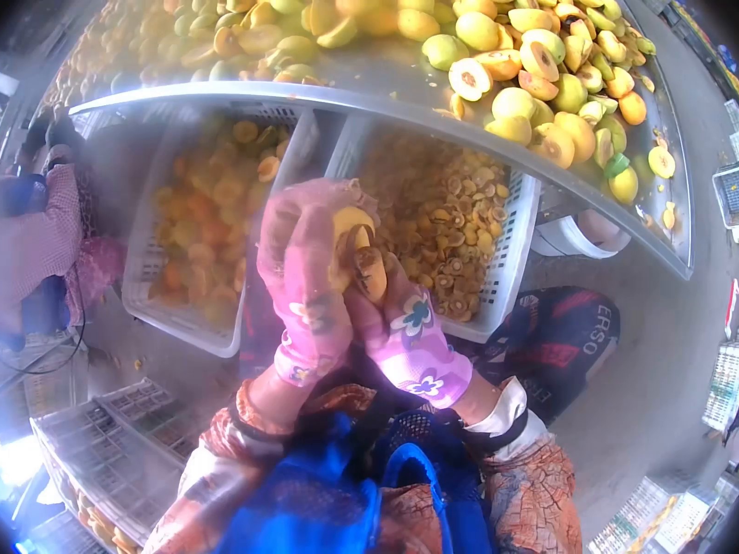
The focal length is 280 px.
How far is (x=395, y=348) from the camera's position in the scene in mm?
211

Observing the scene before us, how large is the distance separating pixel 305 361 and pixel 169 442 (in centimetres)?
68.9

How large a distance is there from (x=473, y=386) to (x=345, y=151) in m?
0.423

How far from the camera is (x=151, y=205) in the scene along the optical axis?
1.709 ft

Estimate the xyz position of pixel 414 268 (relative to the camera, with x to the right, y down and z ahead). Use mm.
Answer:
(86, -17, 543)

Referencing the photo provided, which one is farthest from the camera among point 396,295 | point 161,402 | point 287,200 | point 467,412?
point 161,402

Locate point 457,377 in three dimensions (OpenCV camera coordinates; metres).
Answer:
(0.077, 0.087, 0.226)

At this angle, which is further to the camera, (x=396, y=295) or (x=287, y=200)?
(x=396, y=295)

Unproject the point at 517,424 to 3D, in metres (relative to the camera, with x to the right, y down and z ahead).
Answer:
(0.151, 0.148, 0.229)

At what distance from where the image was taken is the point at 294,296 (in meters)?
0.158

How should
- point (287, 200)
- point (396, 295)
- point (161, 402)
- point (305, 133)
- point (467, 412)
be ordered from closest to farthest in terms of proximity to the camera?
point (287, 200), point (396, 295), point (467, 412), point (305, 133), point (161, 402)

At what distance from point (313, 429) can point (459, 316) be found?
355 mm

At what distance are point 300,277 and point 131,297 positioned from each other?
2.123 feet

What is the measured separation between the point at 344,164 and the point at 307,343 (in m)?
0.386

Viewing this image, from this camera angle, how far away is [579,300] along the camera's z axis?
0.264m

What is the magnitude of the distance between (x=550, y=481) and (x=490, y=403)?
0.389ft

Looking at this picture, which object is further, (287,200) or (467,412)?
(467,412)

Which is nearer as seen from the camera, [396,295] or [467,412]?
[396,295]

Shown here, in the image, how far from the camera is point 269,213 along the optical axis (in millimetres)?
166

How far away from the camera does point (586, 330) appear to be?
0.241 metres

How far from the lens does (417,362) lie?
0.693ft

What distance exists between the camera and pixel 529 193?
0.430 meters

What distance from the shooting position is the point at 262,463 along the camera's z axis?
0.770 feet
